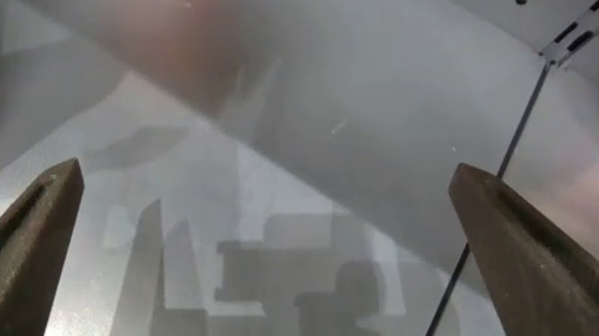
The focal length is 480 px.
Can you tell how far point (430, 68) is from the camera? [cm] 26.6 centimetres, roughly.
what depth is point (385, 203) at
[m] Depth: 0.221 metres.
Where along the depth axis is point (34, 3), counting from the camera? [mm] Maybe 218 millimetres.
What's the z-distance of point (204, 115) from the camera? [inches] It's 8.5 inches away.
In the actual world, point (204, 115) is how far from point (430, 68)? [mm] Roughly 126 millimetres in a straight line.
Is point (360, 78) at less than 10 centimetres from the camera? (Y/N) N
